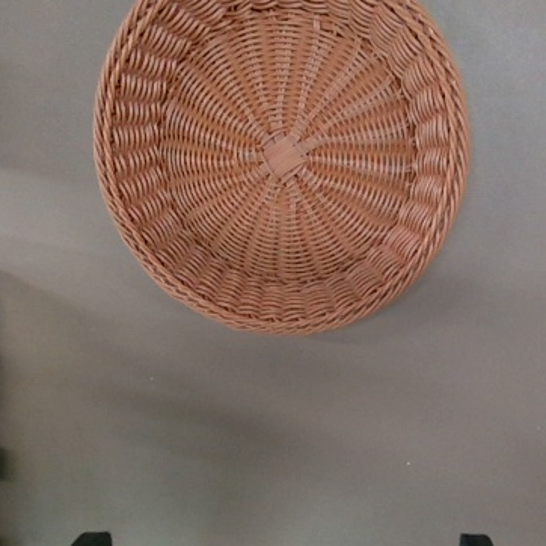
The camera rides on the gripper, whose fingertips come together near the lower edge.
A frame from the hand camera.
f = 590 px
Find the gripper displacement, left-right and up-down in the camera view, that aligns it with the basket at x=281, y=124. (in mm) Leave out the unit. Count right and down as positive.
Answer: [-30, -187]
From the tips of the fingers, how far forward along the approach axis is the basket at x=281, y=124, in mm? Leave out the unit.
Answer: 358
